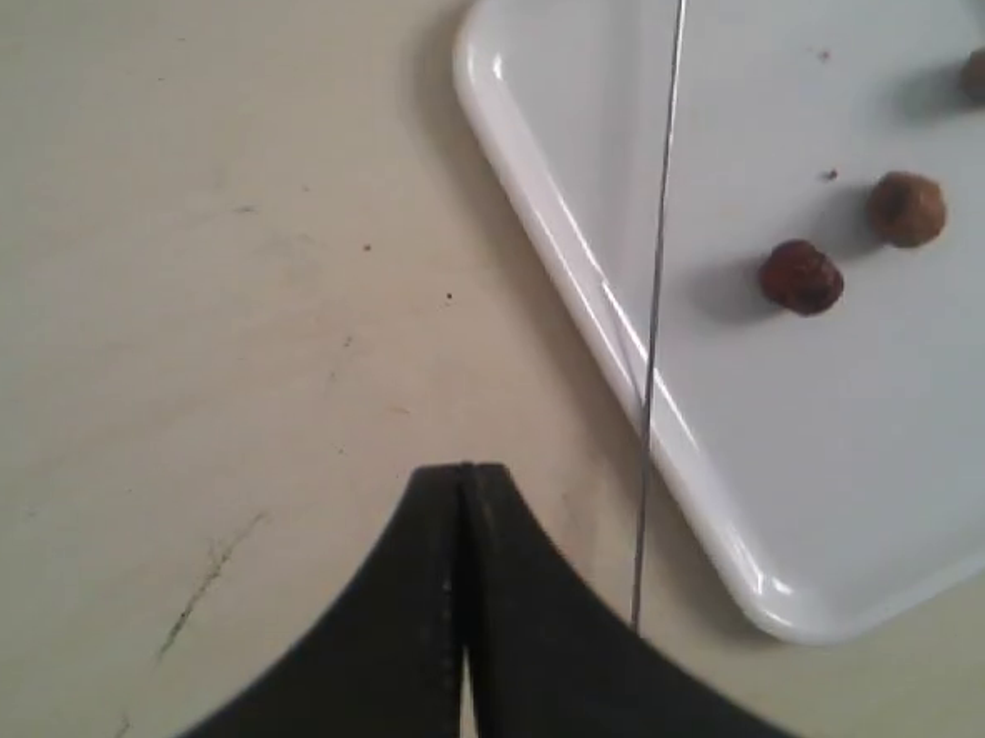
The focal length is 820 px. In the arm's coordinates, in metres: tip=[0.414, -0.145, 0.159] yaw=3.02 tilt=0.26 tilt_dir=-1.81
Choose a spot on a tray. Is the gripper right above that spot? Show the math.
Tray: pixel (820, 453)
Where the gripper would land: (437, 349)
Error right in the image ~ 0.136 m
Error up in the image ~ -0.036 m
Image right, in the arm's axes = (cos(yaw), sin(yaw)) = (cos(3.02), sin(3.02)) = (-0.993, 0.121)
Image up, in the arm's axes = (-sin(yaw), cos(yaw)) = (-0.121, -0.993)
Move = error right * image right + error up * image up = 0.136 * (-0.993, 0.121) + (-0.036) * (-0.121, -0.993) = (-0.131, 0.052) m
New position = tip + move = (0.414, -0.145) + (-0.131, 0.052) = (0.283, -0.093) m
Length of the move = sqrt((-0.131)**2 + 0.052**2) = 0.141 m
Lined up (within 0.02 m)? 0.141 >= 0.02, so no
